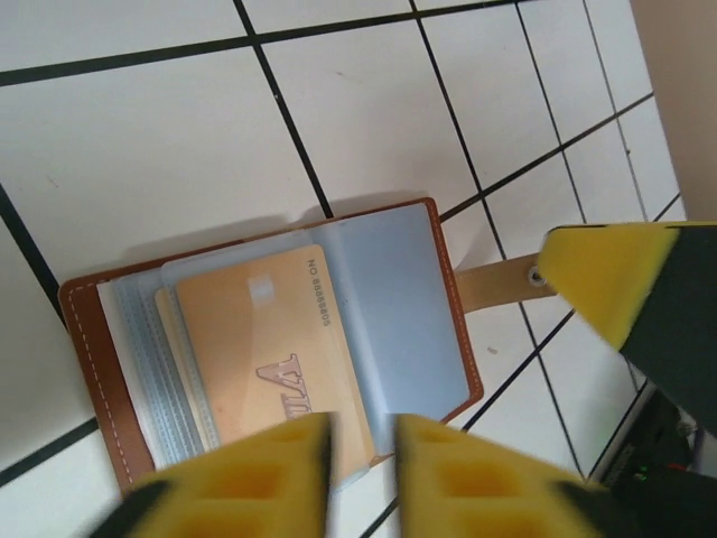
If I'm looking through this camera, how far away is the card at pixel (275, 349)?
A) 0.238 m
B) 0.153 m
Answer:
B)
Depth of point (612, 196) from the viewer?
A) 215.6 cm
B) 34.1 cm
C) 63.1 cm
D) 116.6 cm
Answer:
B)
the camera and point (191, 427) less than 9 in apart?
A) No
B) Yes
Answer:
B)
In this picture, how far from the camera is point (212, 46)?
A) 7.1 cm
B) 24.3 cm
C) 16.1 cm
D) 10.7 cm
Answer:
C)
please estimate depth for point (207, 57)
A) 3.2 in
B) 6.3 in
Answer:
B)
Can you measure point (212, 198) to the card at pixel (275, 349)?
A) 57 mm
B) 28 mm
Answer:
A)
